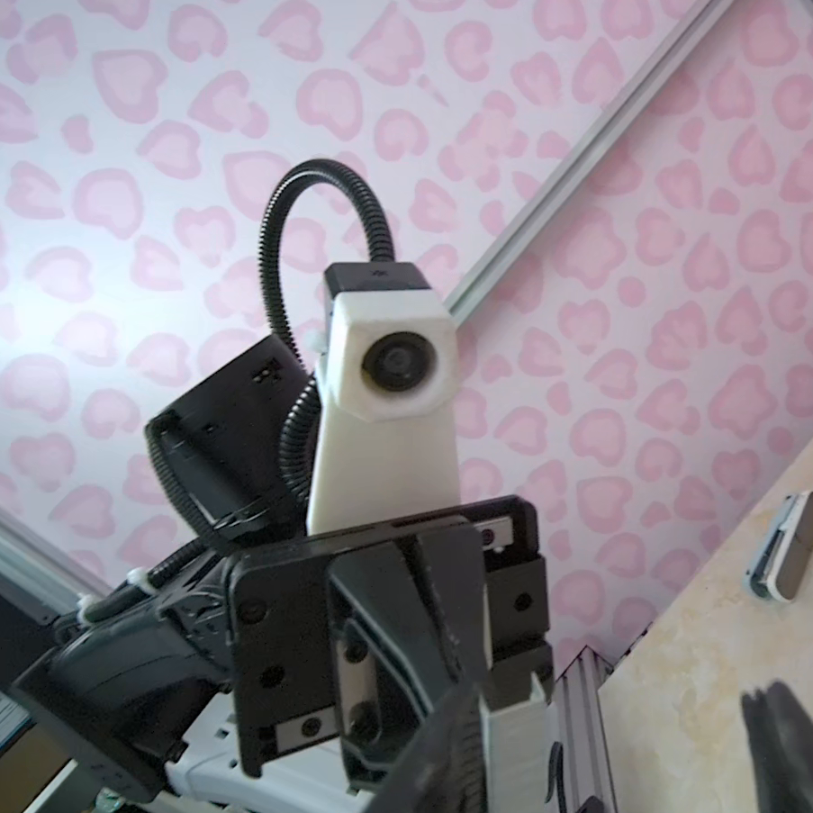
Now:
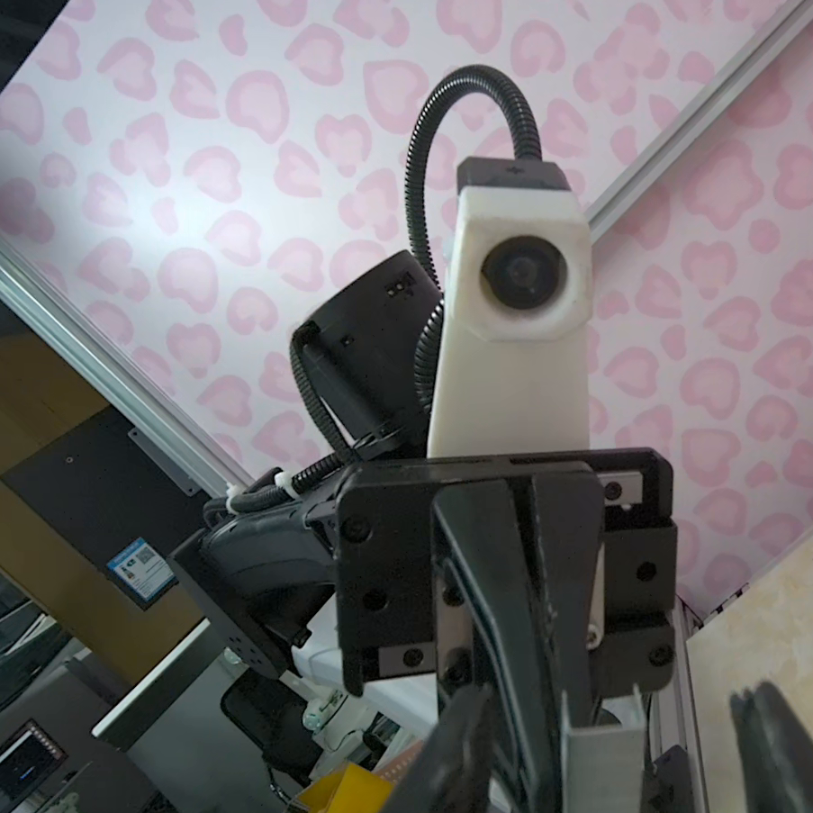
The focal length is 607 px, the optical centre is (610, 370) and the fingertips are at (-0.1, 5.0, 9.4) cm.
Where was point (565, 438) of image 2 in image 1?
[441, 498]
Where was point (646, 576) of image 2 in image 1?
[523, 606]
